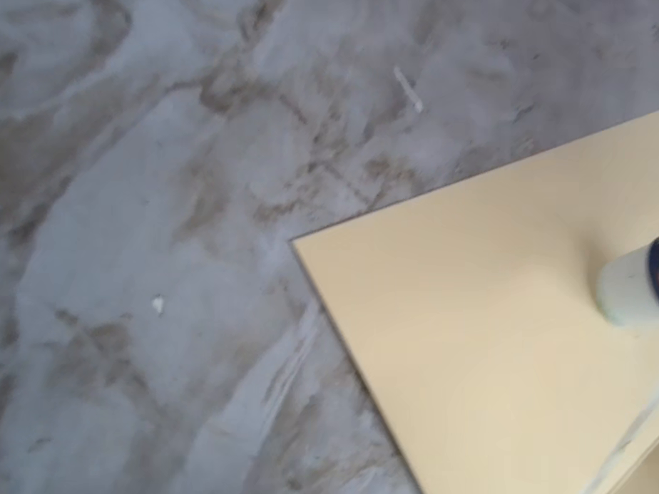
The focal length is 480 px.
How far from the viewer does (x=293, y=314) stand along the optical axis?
5.15 inches

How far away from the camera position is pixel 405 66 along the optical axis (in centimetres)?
18.3

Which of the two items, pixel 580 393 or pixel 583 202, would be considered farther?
pixel 583 202

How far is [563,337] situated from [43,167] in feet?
0.506

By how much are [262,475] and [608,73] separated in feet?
0.746

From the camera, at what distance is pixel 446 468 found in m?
0.123

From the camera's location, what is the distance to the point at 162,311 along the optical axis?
123 millimetres

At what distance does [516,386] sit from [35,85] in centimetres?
14.9

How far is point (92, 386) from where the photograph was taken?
0.366ft

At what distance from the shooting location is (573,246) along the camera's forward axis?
0.171 m

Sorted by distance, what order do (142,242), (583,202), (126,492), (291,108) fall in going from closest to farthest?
(126,492)
(142,242)
(291,108)
(583,202)

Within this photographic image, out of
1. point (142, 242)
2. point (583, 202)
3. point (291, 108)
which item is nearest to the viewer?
point (142, 242)

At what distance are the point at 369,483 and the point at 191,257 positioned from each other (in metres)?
0.071

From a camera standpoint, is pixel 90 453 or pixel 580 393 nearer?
pixel 90 453

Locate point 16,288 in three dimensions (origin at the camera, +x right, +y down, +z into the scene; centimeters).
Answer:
(-6.6, 1.0, 11.7)

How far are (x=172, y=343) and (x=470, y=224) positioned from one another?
9.8 cm

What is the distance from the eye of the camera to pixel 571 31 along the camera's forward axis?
22.8cm

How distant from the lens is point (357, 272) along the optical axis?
0.141 m

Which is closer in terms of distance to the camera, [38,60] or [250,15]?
[38,60]

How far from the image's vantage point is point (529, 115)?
19.5 cm

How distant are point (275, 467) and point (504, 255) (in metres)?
0.099

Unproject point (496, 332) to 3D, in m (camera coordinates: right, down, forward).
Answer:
(0.054, 0.026, 0.146)

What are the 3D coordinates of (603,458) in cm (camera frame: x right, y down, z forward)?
(9.0, 6.5, 13.7)
